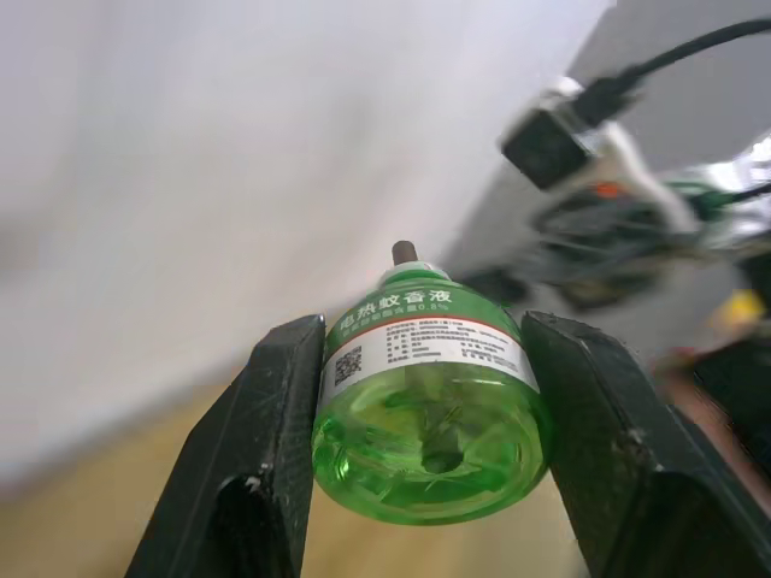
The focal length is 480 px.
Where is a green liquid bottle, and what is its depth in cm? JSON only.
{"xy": [431, 430], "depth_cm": 7.6}
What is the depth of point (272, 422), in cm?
6.3
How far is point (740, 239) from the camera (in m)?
0.237
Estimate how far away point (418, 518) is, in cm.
9.0
